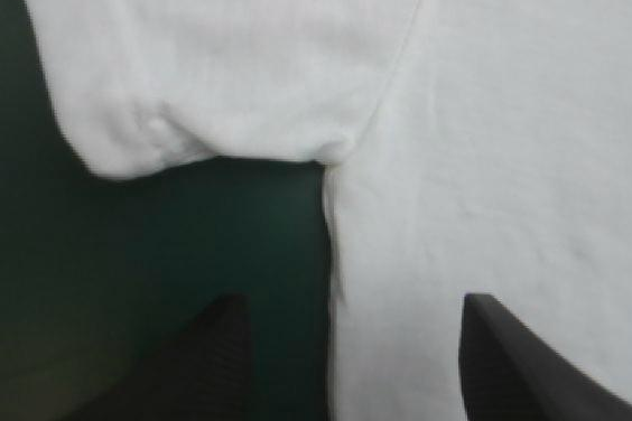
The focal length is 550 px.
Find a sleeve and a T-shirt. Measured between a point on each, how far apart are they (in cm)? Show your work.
Sleeve: at (185, 53), depth ≈ 13.4 cm
T-shirt: at (504, 108), depth ≈ 14.9 cm
Offset in the image plane ≈ 8.2 cm
Depth offset = 14.9 − 13.4 = 1.5 cm
Straight-line distance = √(offset in the image plane² + depth offset²) = √(8.2² + 1.5²) = 8.3 cm
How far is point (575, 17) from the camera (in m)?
0.154
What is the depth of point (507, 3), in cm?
15.3
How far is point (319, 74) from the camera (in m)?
0.137
